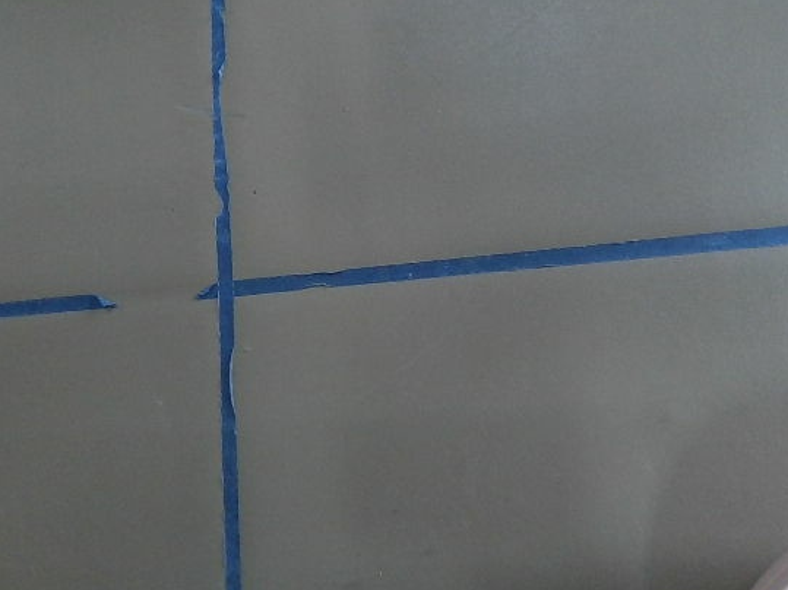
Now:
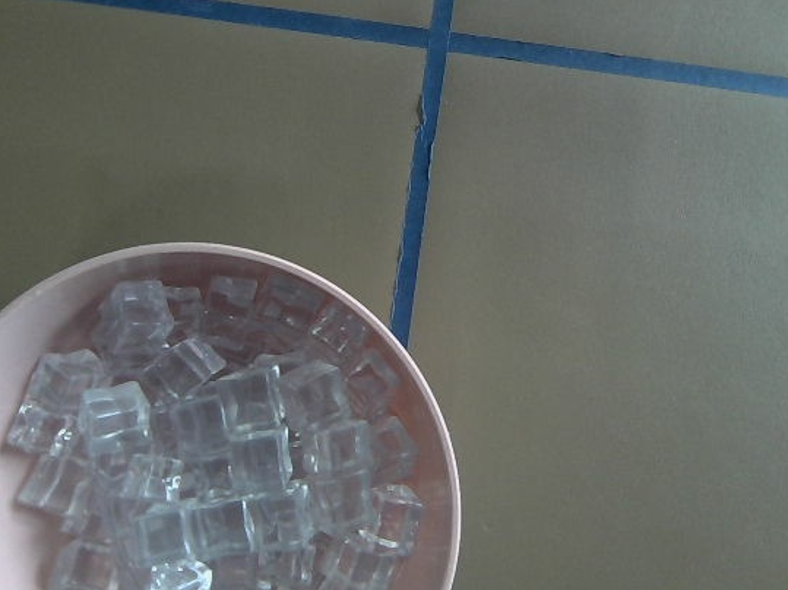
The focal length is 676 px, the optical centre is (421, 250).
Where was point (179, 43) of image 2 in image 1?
[705, 278]
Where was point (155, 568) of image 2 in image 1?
out of view
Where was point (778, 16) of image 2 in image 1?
out of view
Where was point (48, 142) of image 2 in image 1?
[604, 397]
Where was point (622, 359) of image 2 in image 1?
out of view
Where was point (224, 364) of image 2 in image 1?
out of view
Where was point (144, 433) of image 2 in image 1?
out of view
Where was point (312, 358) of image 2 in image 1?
out of view
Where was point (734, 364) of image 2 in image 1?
out of view
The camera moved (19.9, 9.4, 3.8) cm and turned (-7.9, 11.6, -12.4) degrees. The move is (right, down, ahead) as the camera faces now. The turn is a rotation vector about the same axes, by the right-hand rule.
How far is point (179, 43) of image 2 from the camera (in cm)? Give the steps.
Match in image 1: (705, 278)
Lens distortion: small
Corrected for the turn = (705, 278) rotated by (7.9, -11.6, 12.4) degrees = (553, 229)
Shift in x = 553 - 179 = 374 px
Pixels from centre = 553 - 421 = 132 px
Depth = (focal length × move right - pixels from centre × move ahead) / shift = (676 × 19.9 - 132 × 3.8) / 374 = (13452.4 - 501.6) / 374 = 12950.8 / 374 = 34.6 cm
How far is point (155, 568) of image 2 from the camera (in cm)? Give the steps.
Match in image 1: out of view, so can't triangulate
Estimated depth ≈ 27.9 cm
